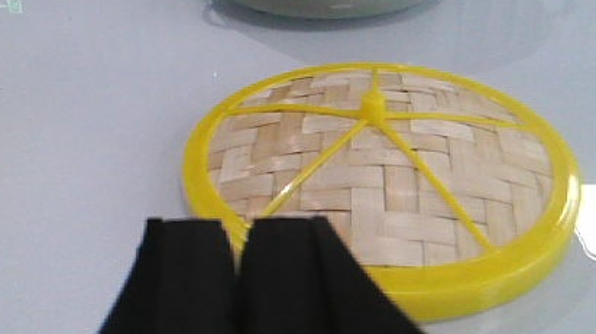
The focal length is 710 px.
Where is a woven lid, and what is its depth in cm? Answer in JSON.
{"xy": [441, 181], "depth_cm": 36.1}
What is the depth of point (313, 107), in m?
0.42
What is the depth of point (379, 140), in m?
0.39
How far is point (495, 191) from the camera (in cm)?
36.1
